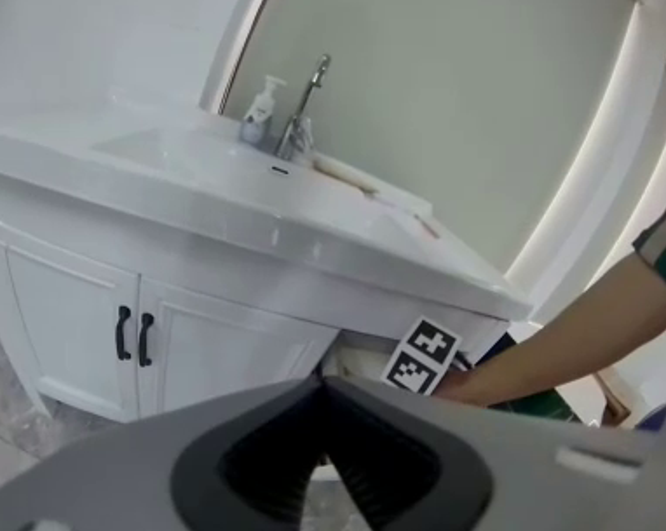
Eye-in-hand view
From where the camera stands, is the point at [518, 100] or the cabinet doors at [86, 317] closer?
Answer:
The cabinet doors at [86, 317].
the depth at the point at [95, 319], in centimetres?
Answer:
Roughly 30.9 cm.
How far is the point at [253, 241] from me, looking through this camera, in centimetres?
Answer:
Roughly 27.0 cm.
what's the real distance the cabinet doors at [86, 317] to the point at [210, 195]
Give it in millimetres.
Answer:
Roughly 306 mm.
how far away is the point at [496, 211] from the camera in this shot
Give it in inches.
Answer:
Roughly 43.2 in.
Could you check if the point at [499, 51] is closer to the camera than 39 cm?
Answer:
No.
